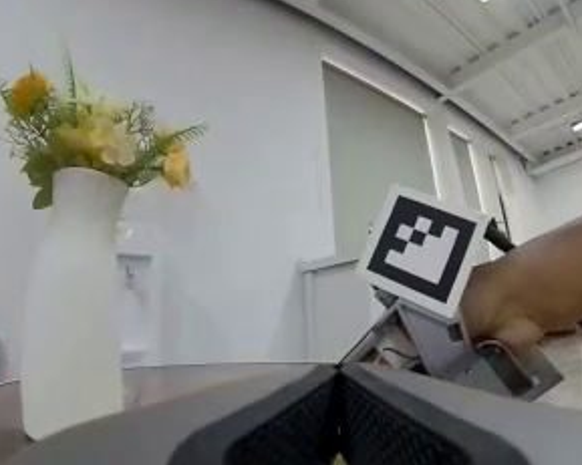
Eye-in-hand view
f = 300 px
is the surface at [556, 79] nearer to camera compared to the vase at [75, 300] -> No.
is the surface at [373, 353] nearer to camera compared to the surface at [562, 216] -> Yes.
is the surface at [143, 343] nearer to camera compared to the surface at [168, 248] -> Yes.
